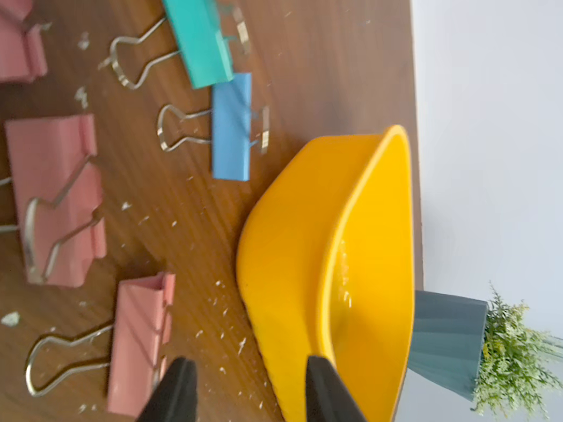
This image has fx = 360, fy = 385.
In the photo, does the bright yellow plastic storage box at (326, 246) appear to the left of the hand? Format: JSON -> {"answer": false}
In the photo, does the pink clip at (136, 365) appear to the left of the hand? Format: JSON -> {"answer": true}
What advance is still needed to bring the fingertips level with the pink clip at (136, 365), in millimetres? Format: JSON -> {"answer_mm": 38}
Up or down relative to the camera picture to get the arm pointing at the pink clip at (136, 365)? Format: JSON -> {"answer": "down"}
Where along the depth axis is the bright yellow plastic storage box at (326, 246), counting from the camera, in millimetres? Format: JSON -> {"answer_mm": 173}
